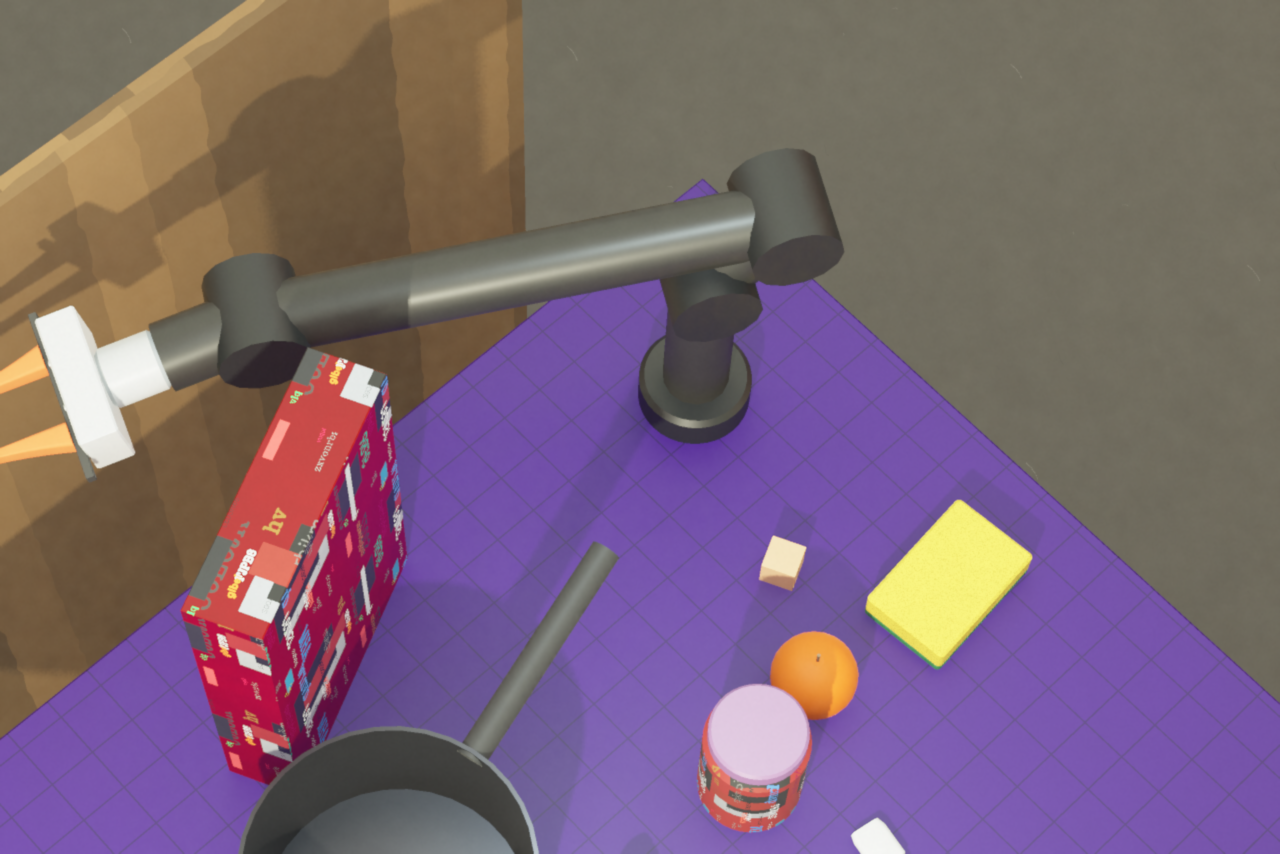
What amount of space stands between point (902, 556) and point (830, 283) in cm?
95.0

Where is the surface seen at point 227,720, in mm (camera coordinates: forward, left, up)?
(1870, 280, -199)

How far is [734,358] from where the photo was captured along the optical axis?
2.09m

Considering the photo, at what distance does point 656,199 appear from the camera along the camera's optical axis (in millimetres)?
3020

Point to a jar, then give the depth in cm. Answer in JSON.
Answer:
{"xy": [753, 758], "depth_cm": 187.1}

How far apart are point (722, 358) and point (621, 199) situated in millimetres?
1016

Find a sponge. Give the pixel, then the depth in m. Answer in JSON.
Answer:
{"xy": [948, 584], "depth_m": 2.023}

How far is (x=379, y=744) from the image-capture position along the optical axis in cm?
188.8

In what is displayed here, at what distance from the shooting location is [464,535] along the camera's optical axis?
2.06 meters

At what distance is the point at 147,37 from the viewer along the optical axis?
309.6 centimetres

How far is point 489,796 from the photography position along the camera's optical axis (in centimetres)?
190.9

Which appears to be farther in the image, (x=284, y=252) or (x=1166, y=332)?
(x=1166, y=332)

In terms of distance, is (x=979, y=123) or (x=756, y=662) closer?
(x=756, y=662)

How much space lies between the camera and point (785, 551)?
80.05 inches

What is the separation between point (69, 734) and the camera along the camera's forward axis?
6.498 feet

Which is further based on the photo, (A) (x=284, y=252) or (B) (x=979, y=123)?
(B) (x=979, y=123)

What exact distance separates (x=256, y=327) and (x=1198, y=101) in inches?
60.48

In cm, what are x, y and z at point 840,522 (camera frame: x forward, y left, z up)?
(207.4, -15.1, -7.2)

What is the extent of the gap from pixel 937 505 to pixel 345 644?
1.524 ft
